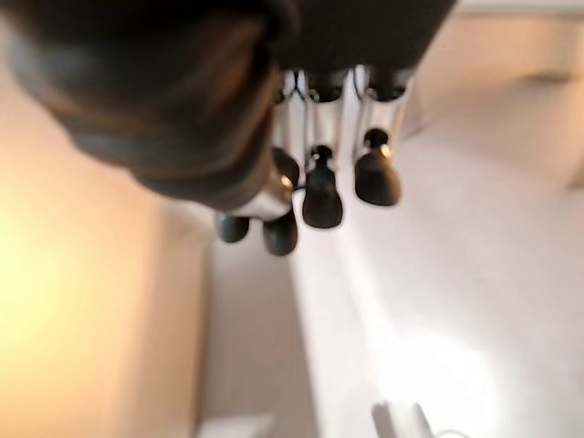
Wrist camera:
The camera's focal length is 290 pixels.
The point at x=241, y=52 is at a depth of 0.049m.
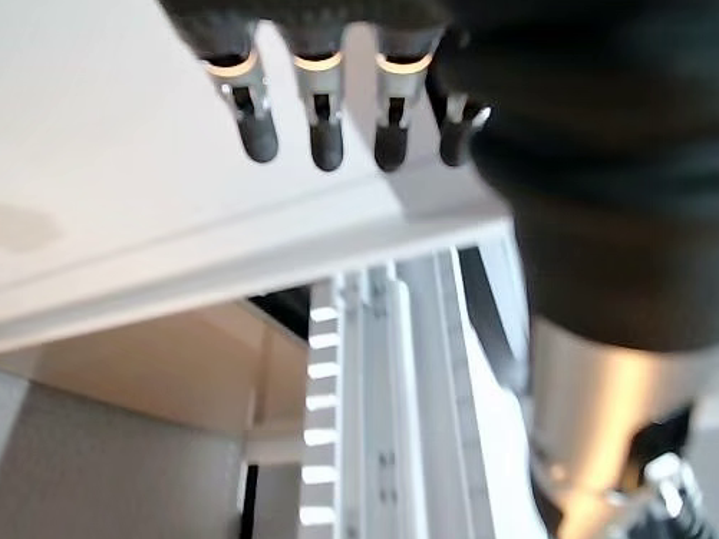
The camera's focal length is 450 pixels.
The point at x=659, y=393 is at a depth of 0.080m.
